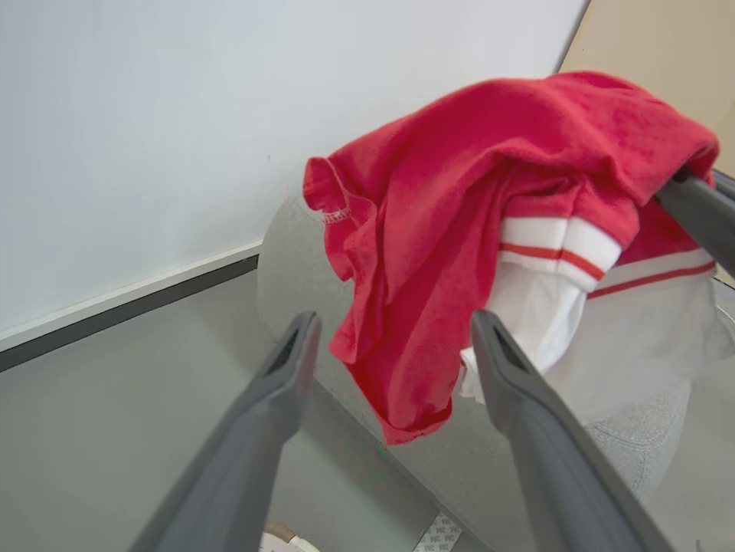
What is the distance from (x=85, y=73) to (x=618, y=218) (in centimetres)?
55.1

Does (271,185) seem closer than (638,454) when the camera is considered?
No

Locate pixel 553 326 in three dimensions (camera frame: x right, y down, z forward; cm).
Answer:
(6.3, 1.7, 12.6)

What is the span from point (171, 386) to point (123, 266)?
20.2cm

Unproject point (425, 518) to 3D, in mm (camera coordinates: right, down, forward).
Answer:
(79, 334, 520)

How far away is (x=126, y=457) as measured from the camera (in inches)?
20.10

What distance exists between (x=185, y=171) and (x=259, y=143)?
13.2 cm

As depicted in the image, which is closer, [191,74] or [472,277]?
[472,277]

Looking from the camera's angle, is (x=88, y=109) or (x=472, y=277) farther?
(x=88, y=109)

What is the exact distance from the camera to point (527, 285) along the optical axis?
0.418 ft

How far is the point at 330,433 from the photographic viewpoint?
22.95 inches

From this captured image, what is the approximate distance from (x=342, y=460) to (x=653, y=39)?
4.869 ft

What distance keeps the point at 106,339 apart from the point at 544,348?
0.71 metres

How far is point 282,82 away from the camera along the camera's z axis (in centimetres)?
61.3

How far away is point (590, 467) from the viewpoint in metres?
0.06

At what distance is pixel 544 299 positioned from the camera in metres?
0.12

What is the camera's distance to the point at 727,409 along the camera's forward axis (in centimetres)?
79.3

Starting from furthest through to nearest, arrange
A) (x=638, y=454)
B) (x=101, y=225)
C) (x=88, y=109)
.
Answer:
1. (x=101, y=225)
2. (x=88, y=109)
3. (x=638, y=454)

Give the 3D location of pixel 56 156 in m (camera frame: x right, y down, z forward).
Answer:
(-0.374, -0.144, 0.452)

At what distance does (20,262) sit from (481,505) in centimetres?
63.7

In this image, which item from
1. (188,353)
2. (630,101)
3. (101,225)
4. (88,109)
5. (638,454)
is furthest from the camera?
(188,353)

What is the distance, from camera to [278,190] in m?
0.75

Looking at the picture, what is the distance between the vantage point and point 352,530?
49.2cm
